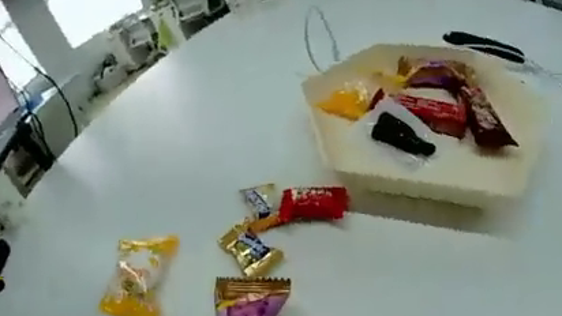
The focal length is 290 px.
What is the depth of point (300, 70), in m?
0.334
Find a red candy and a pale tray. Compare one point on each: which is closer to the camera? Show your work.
Red candy: pixel (304, 203), depth ≈ 18.1 cm
Pale tray: pixel (465, 176), depth ≈ 15.3 cm
Depths: 15.3 < 18.1
Closer: pale tray
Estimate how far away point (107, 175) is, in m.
0.338
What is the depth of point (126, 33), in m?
3.601
